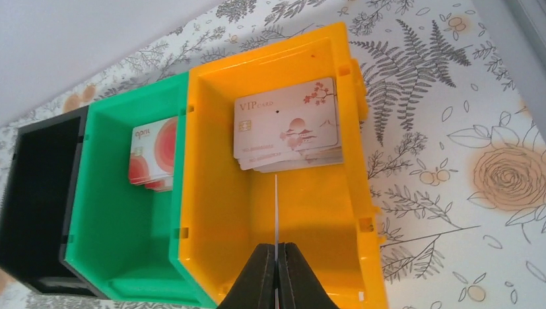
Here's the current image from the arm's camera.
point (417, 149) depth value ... 8.3 inches
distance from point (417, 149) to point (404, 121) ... 1.0 inches
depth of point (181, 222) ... 7.3 inches
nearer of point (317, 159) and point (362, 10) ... point (317, 159)
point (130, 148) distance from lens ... 11.3 inches
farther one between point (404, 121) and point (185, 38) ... point (185, 38)
